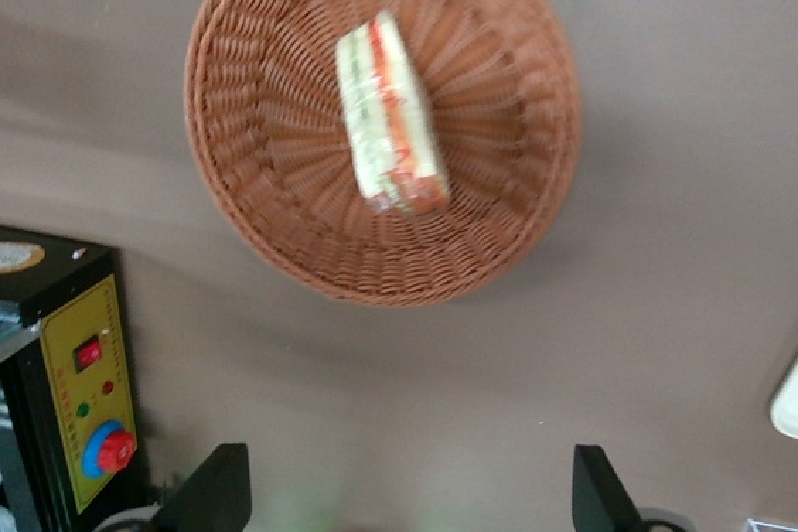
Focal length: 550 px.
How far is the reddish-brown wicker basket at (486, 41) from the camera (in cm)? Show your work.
Physical size ≈ 29.2 cm
Edges: (187, 118), (579, 118)
Size in the image = 579 − 187 = 392 px
Distance = focal length × physical size / size in the image = 550 × 29.2 / 392 = 41.0 cm
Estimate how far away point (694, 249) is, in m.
0.476
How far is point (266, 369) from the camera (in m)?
0.585
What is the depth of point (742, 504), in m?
0.596
